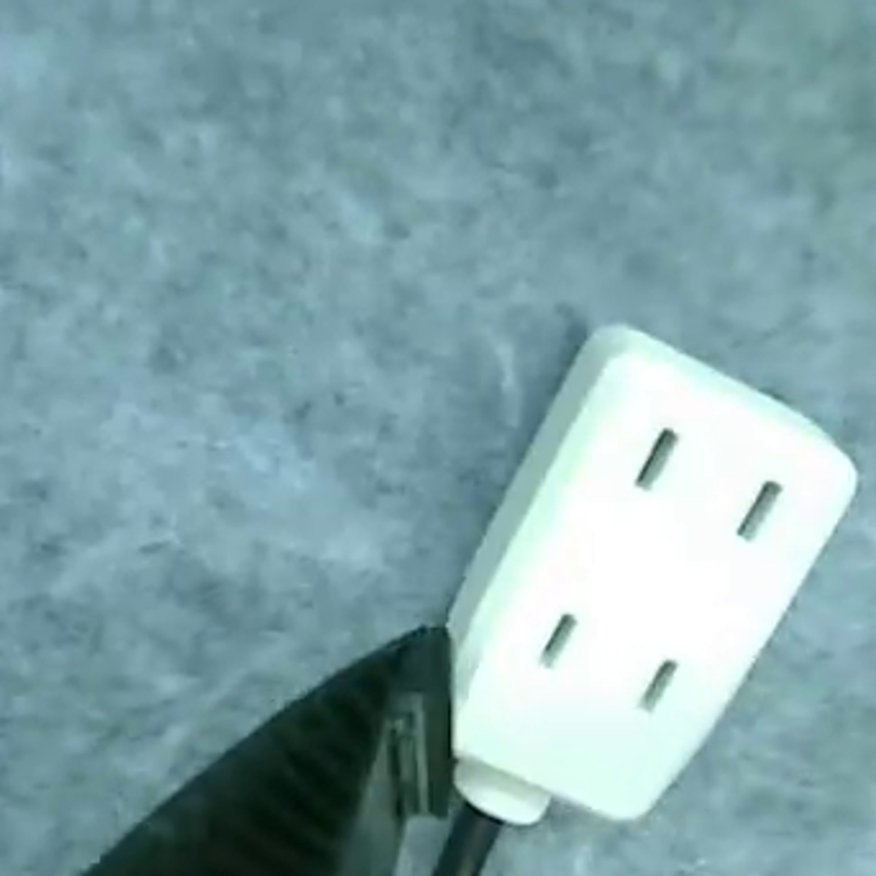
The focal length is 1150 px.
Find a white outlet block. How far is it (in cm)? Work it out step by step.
Pixel: (659, 567)
Edges: (487, 529), (750, 669)
Span in pixels = √((750 − 487)² + (669 − 529)²) = 298 px
Real span ≈ 3.3 cm
Depth = focal length × real span / span in pixels = 1150 × 3.3 / 298 = 12.7 cm
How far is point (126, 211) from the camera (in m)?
0.128
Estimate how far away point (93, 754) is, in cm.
14.0
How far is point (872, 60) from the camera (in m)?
0.130
